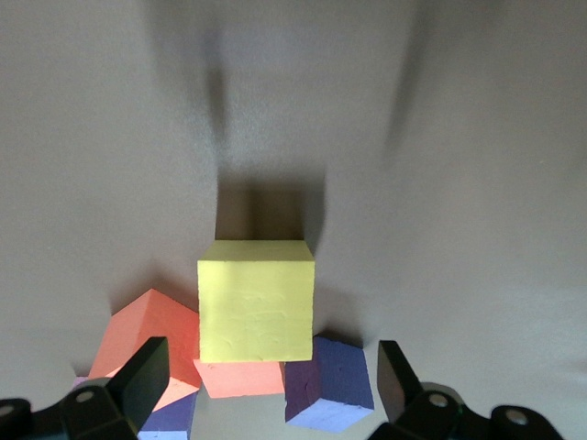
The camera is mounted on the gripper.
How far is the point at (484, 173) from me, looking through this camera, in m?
Approximately 0.221 m.
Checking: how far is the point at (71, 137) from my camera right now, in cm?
It's about 19.6 cm away.
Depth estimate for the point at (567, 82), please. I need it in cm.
I'd estimate 18.6 cm.
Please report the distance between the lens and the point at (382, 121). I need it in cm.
Somewhere near 19.7 cm.
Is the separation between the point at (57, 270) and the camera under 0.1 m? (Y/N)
N
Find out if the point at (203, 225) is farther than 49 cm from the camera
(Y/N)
N
